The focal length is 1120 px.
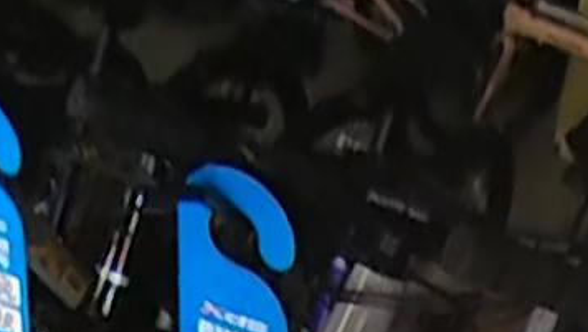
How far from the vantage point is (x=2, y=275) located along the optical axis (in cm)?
91.8

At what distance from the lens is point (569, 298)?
621mm

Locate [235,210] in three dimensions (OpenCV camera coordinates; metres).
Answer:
(-0.038, 0.029, 0.739)

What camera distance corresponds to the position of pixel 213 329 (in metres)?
0.796

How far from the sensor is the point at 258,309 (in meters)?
0.767

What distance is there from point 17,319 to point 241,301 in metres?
0.253

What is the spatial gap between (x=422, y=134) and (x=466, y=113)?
18.1cm

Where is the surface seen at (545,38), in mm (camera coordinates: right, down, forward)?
(643, -325, 2848)

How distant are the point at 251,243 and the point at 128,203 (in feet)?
1.104

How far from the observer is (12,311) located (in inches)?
36.59

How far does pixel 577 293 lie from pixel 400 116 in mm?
2317

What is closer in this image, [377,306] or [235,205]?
[235,205]

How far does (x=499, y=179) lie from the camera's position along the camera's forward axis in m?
1.936

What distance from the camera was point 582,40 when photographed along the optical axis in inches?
107.49

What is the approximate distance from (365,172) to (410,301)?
217mm

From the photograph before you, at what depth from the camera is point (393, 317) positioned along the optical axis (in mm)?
933

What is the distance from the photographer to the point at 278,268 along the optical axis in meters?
0.744

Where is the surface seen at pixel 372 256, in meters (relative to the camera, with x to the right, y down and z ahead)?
(0.069, 0.080, 0.983)

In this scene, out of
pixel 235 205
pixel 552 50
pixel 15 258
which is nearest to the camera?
pixel 235 205

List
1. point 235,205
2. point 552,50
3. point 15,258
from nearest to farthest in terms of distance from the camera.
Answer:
point 235,205, point 15,258, point 552,50

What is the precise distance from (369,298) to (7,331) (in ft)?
0.992
